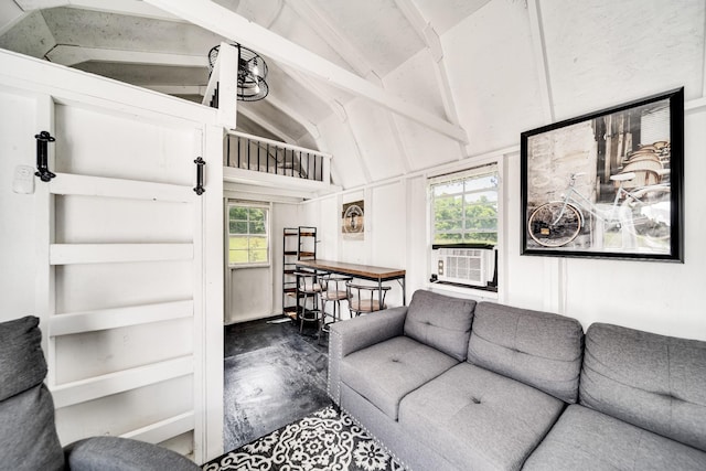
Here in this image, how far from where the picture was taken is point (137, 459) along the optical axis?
889 millimetres

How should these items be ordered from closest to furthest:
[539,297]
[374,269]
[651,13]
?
1. [651,13]
2. [539,297]
3. [374,269]

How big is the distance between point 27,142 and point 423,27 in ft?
8.68

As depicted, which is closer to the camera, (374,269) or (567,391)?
(567,391)

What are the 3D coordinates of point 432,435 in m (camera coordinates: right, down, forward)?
(0.42, 1.04, 1.34)

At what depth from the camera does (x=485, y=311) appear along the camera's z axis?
6.59 feet

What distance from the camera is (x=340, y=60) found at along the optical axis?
2799mm

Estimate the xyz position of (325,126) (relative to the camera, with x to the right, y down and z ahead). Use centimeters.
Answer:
(-42, -169, 399)

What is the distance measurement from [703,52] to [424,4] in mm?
1716

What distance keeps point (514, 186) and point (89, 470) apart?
2988 millimetres

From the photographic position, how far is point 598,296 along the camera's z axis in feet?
6.06

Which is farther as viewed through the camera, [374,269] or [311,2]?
[374,269]

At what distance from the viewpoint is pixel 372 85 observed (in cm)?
182

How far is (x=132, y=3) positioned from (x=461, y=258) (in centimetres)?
400

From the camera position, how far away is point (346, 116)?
3510mm

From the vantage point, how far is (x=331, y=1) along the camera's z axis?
2.21m

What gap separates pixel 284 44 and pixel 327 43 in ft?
4.92

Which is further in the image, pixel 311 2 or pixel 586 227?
pixel 311 2

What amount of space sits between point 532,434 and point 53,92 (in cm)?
284

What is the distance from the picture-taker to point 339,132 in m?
3.86

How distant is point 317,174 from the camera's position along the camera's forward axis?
14.7 feet

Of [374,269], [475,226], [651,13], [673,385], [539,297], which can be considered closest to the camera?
[673,385]

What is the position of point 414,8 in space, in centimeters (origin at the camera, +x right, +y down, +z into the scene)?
(50, -184, 209)
